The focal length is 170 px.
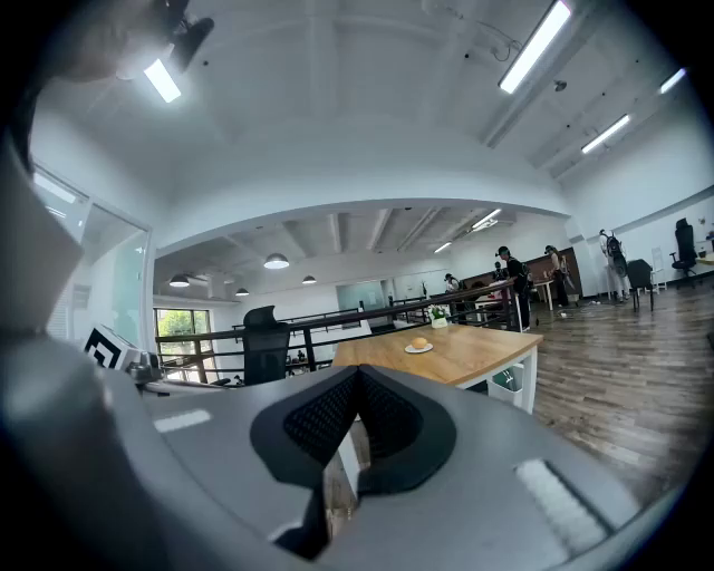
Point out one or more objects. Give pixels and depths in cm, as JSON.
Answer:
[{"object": "bun", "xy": [420, 344], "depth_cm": 84.8}]

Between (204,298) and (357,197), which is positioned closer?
(357,197)

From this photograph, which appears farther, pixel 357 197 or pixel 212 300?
pixel 212 300

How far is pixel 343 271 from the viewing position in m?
6.55

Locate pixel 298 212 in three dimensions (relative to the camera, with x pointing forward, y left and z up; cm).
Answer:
(169.3, 65.6, 76.0)

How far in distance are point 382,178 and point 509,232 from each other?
188.43 inches

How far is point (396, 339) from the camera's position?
1.19 meters

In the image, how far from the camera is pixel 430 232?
585.7 cm

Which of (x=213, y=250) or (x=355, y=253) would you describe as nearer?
(x=213, y=250)

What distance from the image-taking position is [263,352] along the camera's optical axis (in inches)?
44.51

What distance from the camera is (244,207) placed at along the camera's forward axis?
1.59 m

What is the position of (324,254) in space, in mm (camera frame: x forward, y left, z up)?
(6518, 1375, 1089)

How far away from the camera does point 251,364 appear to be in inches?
44.51

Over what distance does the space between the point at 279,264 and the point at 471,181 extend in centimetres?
372.1

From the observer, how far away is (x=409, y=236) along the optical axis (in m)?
6.02

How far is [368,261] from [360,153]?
16.348 feet

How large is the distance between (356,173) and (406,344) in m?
1.81

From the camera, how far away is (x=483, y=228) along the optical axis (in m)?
4.38
